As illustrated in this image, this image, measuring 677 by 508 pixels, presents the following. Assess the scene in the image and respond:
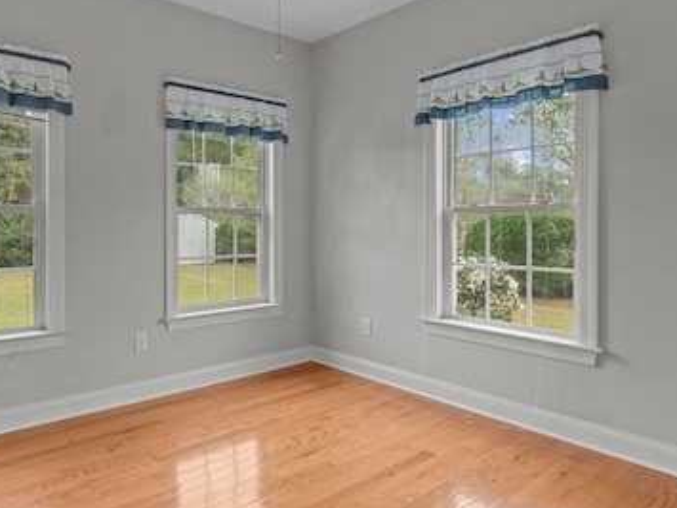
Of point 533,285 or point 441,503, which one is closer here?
point 441,503

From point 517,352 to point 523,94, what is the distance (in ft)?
4.87

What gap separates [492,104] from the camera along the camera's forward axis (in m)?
3.29

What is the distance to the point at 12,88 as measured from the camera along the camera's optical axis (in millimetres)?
2764

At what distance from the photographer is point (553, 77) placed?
9.88ft

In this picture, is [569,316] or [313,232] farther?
[313,232]

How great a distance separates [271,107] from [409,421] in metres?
2.44

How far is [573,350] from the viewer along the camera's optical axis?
3.08m

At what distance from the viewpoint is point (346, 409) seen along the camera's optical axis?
3456 millimetres

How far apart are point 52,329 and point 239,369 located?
1.43 metres

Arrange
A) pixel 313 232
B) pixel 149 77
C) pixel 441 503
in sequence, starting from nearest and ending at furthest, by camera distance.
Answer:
1. pixel 441 503
2. pixel 149 77
3. pixel 313 232

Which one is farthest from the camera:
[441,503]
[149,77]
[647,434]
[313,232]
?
[313,232]

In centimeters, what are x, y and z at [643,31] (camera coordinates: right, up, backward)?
(147, 110, -277)

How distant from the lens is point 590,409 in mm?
3048

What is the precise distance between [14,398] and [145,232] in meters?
1.25

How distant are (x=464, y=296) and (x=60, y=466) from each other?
2589 millimetres

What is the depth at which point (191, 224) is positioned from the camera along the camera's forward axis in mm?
3775

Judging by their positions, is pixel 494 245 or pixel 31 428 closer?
pixel 31 428

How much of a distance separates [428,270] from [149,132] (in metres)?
2.09

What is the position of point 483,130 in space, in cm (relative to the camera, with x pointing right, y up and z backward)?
(90, 79, -352)

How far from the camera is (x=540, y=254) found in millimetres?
3279

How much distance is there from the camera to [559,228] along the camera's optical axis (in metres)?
3.19

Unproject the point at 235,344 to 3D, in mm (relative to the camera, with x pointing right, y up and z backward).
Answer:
(-797, -677, -4021)
